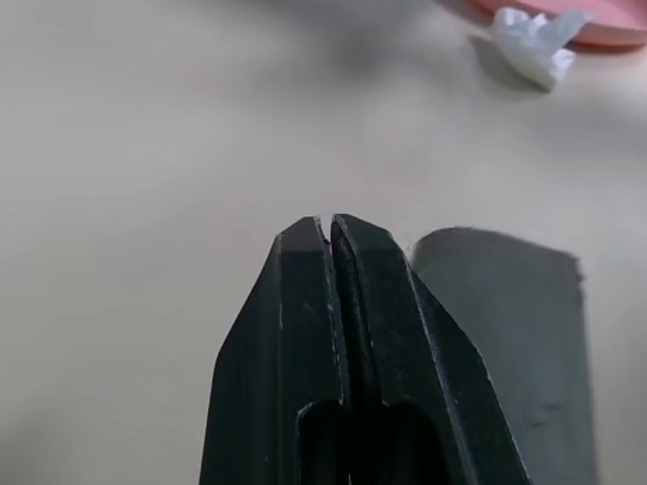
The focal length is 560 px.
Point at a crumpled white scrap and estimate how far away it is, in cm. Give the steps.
Position in the image: (536, 42)
Edges: (492, 25), (573, 54)
Span in the image = sqrt((573 - 492)^2 + (54 - 25)^2) = 86 px
True span ≈ 5.5 cm
Depth = focal length * true span / span in the image = 560 * 5.5 / 86 = 35.8 cm
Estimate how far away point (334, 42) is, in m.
0.360
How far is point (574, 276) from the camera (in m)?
0.177
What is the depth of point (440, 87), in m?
0.335
